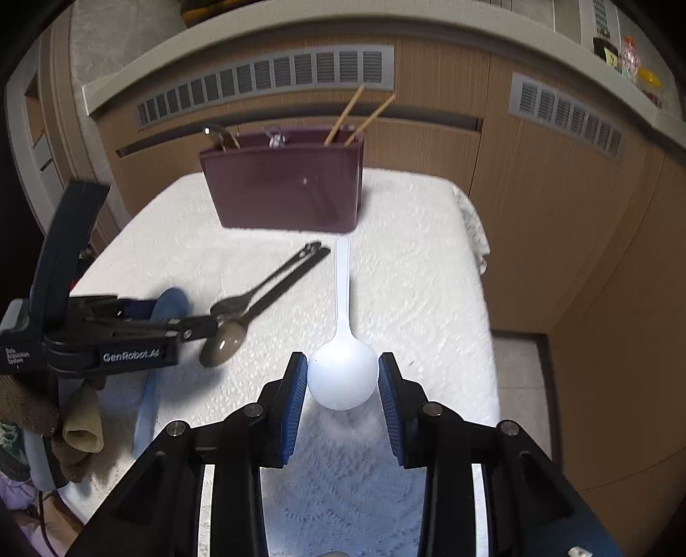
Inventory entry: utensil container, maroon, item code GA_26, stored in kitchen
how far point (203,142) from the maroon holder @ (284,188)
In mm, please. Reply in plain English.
They're about 362 millimeters apart.
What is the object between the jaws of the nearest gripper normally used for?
Scooping, stirring or eating food.
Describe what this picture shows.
A black gripper is positioned around a spoon on a table covered in white cloth, with other utensils, a maroon container and a second gripper nearby.
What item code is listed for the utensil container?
GA_26
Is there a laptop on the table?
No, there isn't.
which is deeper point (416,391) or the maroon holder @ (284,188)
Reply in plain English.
The maroon holder @ (284,188) is farther.
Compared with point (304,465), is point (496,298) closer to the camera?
No.
